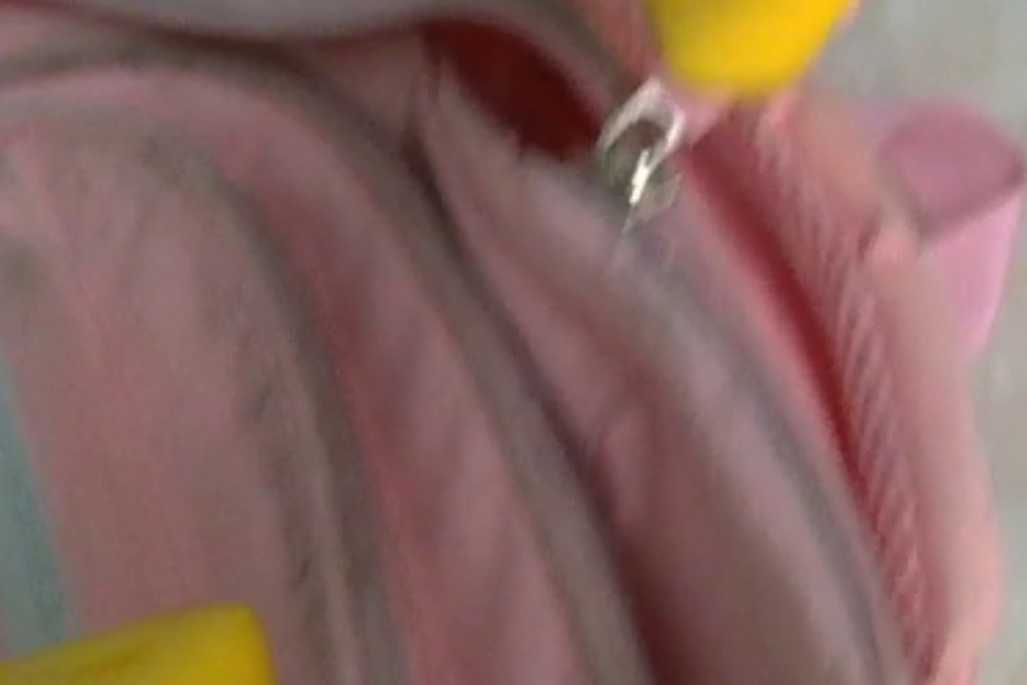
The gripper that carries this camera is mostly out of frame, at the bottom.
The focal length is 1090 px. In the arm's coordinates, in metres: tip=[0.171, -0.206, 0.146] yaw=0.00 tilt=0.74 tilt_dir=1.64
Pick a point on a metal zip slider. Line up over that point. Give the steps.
Metal zip slider: at (641, 139)
Going straight down, the gripper lands at: (705, 643)
Gap right in the image ≈ -0.007 m
Gap up in the image ≈ 0.062 m
Image right, in the arm's axes = (cos(yaw), sin(yaw)) = (cos(0.00), sin(0.00)) = (1.000, 0.000)
Image up, in the arm's axes = (-sin(yaw), cos(yaw)) = (0.000, 1.000)
Move = gap right · image right + gap up · image up = -0.007 · (1.000, 0.000) + 0.062 · (0.000, 1.000) = (-0.007, 0.062) m
Goal = tip + move = (0.171, -0.206) + (-0.007, 0.062) = (0.164, -0.144) m
Length of the move = √((-0.007)² + 0.062²) = 0.062 m
Lined up before moving (within 0.02 m)? 0.062 ≥ 0.02, so no
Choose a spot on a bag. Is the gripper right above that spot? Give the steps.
Bag: at (285, 261)
Going straight down, the gripper lands at: (705, 643)
Gap right in the image ≈ -0.070 m
Gap up in the image ≈ 0.059 m
Image right, in the arm's axes = (cos(yaw), sin(yaw)) = (cos(0.00), sin(0.00)) = (1.000, 0.000)
Image up, in the arm's axes = (-sin(yaw), cos(yaw)) = (0.000, 1.000)
Move = gap right · image right + gap up · image up = -0.070 · (1.000, 0.000) + 0.059 · (0.000, 1.000) = (-0.070, 0.059) m
Goal = tip + move = (0.171, -0.206) + (-0.070, 0.059) = (0.101, -0.147) m
Length of the move = √((-0.070)² + 0.059²) = 0.092 m
Lined up (within 0.02 m)? 0.092 ≥ 0.02, so no
